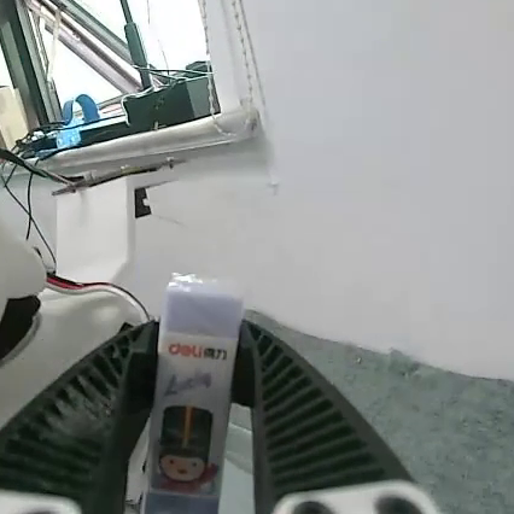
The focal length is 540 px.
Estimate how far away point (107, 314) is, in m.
0.200
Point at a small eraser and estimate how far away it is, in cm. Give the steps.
Pixel: (190, 399)
Edge pixels: (155, 393), (230, 402)
Size in pixels = √((230 − 155)² + (402 − 393)²) = 76 px
True size ≈ 1.7 cm
Depth = focal length × true size ÷ size in pixels = 540 × 1.7 ÷ 76 = 12.1 cm
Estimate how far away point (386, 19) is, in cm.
45.0
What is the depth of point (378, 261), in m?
0.527
